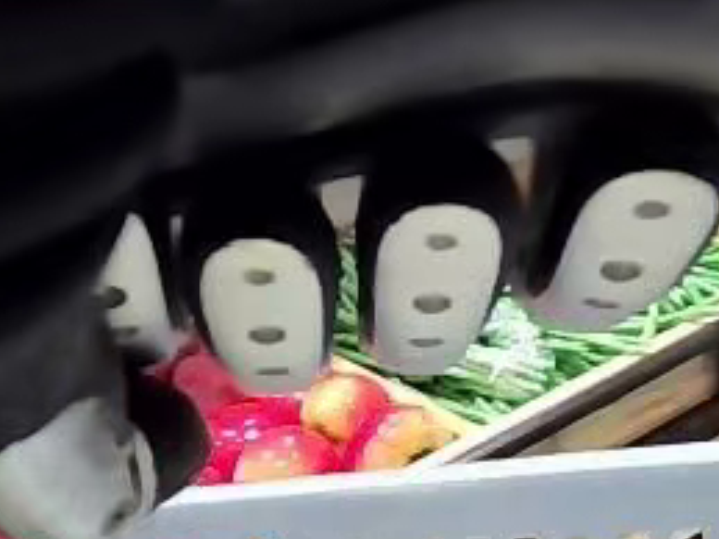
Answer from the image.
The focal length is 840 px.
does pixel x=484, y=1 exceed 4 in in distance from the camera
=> Nope
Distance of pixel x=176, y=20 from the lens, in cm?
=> 6.2 cm
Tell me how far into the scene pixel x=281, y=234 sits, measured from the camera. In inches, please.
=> 3.4 in
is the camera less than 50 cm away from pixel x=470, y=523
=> Yep
